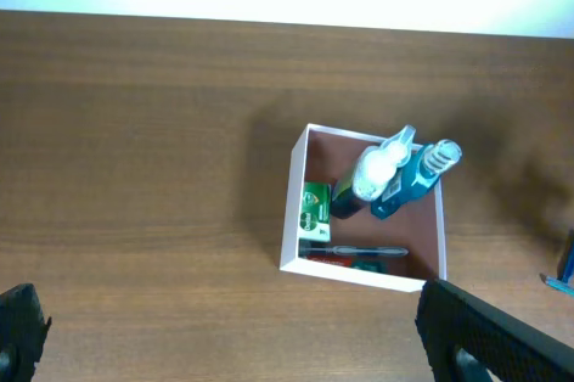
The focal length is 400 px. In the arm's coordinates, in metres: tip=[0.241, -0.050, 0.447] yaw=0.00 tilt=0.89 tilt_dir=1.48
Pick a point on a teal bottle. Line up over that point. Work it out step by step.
Teal bottle: pixel (414, 180)
Where the gripper would land: (194, 336)
Offset right in the picture ≈ 0.258 m
Offset up in the picture ≈ 0.178 m
Picture right, in the arm's axes = (cos(yaw), sin(yaw)) = (cos(0.00), sin(0.00)) = (1.000, 0.000)
Picture up, in the arm's axes = (-sin(yaw), cos(yaw)) = (0.000, 1.000)
Move = offset right × picture right + offset up × picture up = 0.258 × (1.000, 0.000) + 0.178 × (0.000, 1.000) = (0.258, 0.178) m
Goal = tip + move = (0.241, -0.050) + (0.258, 0.178) = (0.499, 0.128) m
Length of the move = √(0.258² + 0.178²) = 0.313 m
Lined up already (within 0.02 m)? 0.313 ≥ 0.02, so no
